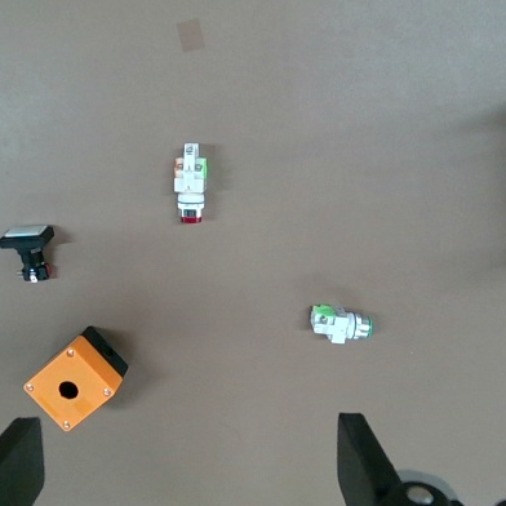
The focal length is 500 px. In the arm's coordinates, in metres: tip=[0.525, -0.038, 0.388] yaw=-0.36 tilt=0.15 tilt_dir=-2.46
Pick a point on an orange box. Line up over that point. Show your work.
Orange box: at (79, 381)
Going straight down, the gripper lands at: (242, 215)
Offset right in the image ~ -0.177 m
Offset up in the image ~ -0.168 m
Image right, in the arm's axes = (cos(yaw), sin(yaw)) = (cos(-0.36), sin(-0.36)) = (0.936, -0.352)
Image up, in the arm's axes = (-sin(yaw), cos(yaw)) = (0.352, 0.936)
Move = offset right * image right + offset up * image up = -0.177 * (0.936, -0.352) + (-0.168) * (0.352, 0.936) = (-0.225, -0.095) m
Target = tip + move = (0.525, -0.038) + (-0.225, -0.095) = (0.300, -0.133) m
Length of the move = sqrt((-0.225)**2 + (-0.095)**2) = 0.244 m
Lined up before moving (within 0.02 m)? 0.244 >= 0.02, so no
